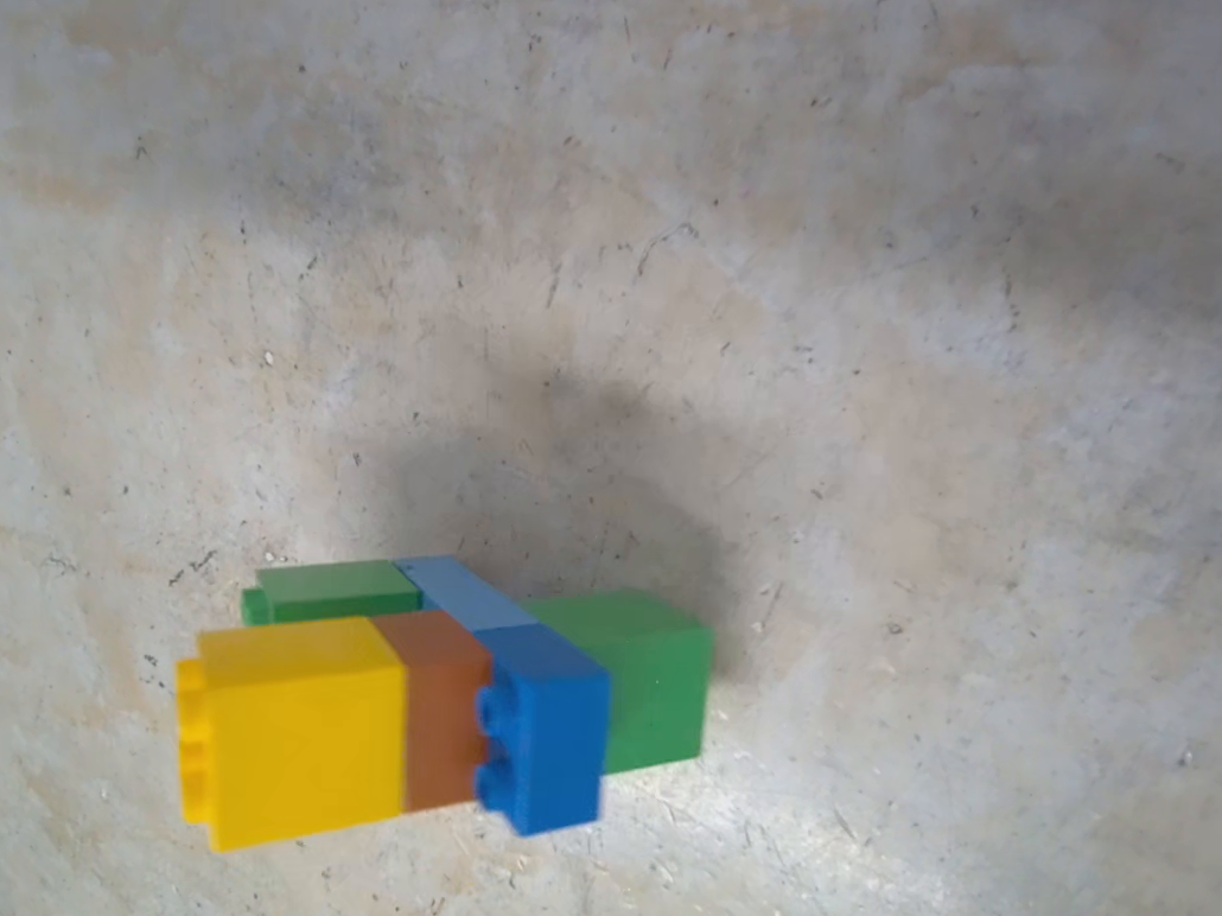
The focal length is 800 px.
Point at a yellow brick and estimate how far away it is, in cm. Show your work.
Position in the image: (293, 694)
Opposite edges: (181, 744), (405, 722)
Span in pixels = √((405 - 181)² + (744 - 722)²) = 225 px
Real span ≈ 4.1 cm
Depth = focal length · real span / span in pixels = 800 · 4.1 / 225 = 14.6 cm
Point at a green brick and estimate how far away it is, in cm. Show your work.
Position in the image: (357, 591)
Opposite edges: (243, 598), (412, 584)
Span in pixels = √((412 - 243)² + (598 - 584)²) = 170 px
Real span ≈ 4.1 cm
Depth = focal length · real span / span in pixels = 800 · 4.1 / 170 = 19.3 cm
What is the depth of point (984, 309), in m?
0.177
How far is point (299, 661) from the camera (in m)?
0.150
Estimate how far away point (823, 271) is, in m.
0.191
